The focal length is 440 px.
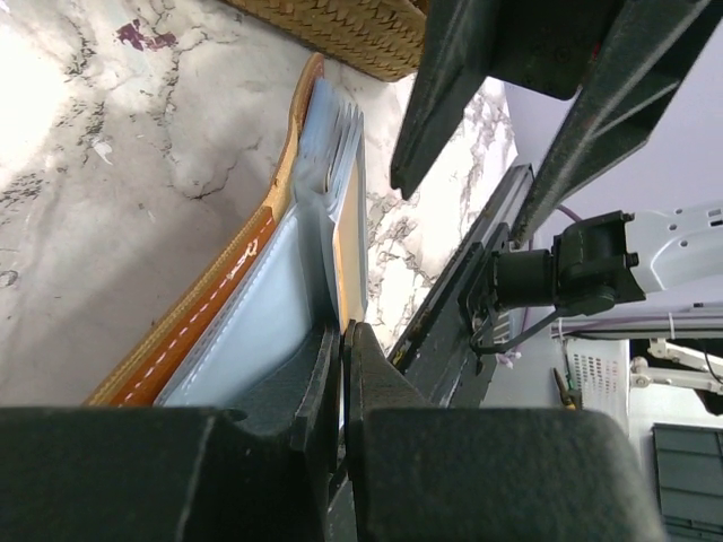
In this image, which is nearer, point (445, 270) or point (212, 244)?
point (212, 244)

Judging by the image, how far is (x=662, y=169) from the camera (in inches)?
25.16

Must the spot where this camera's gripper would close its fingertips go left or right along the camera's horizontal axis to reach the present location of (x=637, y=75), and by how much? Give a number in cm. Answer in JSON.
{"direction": "right", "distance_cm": 8.2}

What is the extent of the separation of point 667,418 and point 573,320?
246.7cm

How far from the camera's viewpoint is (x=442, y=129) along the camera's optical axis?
0.549ft

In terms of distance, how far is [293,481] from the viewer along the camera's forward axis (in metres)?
0.056

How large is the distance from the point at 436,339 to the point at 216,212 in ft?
0.778

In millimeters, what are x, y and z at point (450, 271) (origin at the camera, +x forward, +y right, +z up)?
(413, 79, 5)

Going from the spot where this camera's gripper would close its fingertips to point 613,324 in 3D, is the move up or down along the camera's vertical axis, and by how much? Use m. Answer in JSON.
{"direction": "down", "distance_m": 0.064}

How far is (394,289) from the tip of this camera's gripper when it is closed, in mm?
172

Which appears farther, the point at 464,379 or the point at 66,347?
the point at 464,379

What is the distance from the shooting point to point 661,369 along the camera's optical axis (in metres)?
1.323

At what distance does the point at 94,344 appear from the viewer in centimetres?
14.2

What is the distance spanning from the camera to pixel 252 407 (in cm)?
7.7

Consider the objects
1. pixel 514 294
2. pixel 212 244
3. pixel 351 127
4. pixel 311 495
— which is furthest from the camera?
pixel 514 294

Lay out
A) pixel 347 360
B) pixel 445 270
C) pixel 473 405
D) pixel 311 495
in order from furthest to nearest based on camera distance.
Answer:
pixel 473 405
pixel 445 270
pixel 347 360
pixel 311 495

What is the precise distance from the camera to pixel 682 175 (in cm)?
63.2

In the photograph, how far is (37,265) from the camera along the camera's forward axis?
0.130 m

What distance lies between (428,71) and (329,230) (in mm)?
74

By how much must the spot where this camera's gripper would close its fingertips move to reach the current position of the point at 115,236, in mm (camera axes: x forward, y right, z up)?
(1, -79, 33)

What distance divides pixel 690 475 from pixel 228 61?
2.958 metres

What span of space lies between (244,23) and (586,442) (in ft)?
0.767

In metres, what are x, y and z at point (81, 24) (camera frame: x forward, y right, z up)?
(0.146, -0.094, 0.084)

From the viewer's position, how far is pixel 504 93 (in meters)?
0.655

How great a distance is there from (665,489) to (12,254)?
2.927 m

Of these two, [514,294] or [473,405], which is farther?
[514,294]

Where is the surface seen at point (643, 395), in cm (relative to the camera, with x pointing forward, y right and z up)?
(281.1, 178.4, -76.5)
